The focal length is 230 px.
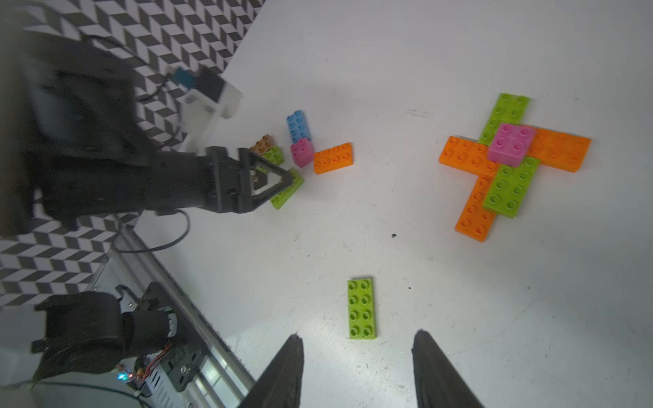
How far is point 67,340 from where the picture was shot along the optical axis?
240 mm

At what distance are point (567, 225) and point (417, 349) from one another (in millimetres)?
234

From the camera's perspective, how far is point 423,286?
9.77 inches

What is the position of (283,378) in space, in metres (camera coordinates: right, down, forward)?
(-0.014, 0.048, 0.069)

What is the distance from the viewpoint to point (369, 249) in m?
0.280

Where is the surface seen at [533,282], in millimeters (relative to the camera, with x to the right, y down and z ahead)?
(190, 64, 214)

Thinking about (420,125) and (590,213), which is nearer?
(590,213)

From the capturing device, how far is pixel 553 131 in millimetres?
237

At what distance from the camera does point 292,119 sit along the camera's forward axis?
0.385 meters

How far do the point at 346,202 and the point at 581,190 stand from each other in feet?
0.771

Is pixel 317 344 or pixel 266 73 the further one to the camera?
pixel 266 73

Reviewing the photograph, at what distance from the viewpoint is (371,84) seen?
345 mm

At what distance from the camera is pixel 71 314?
25.7 centimetres

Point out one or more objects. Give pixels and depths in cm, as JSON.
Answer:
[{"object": "lone lime brick", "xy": [361, 309], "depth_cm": 26.2}, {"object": "half-built pinwheel", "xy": [511, 144], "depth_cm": 23.2}]

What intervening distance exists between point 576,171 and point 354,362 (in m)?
0.288

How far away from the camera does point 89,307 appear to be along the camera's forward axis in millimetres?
275

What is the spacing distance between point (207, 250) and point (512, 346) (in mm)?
421
